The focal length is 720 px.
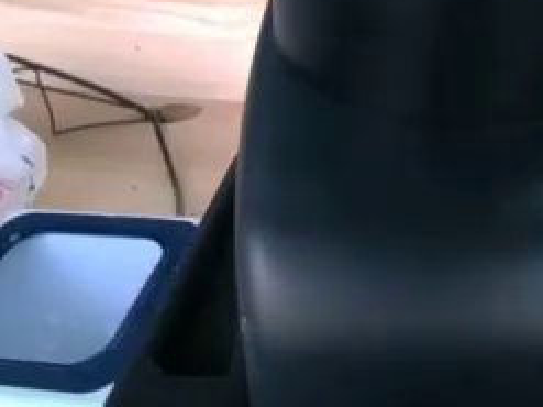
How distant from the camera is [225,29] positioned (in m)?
0.62

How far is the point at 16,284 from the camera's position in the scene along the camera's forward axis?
286 millimetres

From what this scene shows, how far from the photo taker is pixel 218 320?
88 millimetres

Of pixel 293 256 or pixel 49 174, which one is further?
pixel 49 174

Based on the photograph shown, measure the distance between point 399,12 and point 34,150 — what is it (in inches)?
18.35

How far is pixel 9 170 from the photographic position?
1.495 feet

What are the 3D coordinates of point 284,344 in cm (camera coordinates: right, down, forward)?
(0.1, 1.2, 6.1)

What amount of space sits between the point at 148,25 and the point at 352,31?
0.61 m

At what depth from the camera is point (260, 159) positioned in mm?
65

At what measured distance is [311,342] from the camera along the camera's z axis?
60mm

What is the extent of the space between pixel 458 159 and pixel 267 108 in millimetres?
19

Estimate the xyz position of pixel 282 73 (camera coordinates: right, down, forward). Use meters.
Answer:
(0.001, -0.013, 0.071)

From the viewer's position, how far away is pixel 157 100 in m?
0.67

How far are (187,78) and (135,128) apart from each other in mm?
75

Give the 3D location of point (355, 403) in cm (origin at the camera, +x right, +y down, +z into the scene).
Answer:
(0.7, 1.7, 6.3)

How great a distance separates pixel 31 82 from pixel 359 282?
0.69 meters

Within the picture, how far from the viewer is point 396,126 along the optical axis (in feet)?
0.21

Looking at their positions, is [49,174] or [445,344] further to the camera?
[49,174]

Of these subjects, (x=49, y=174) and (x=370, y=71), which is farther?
(x=49, y=174)

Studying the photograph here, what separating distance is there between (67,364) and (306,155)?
0.20m

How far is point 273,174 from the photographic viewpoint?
6.3cm
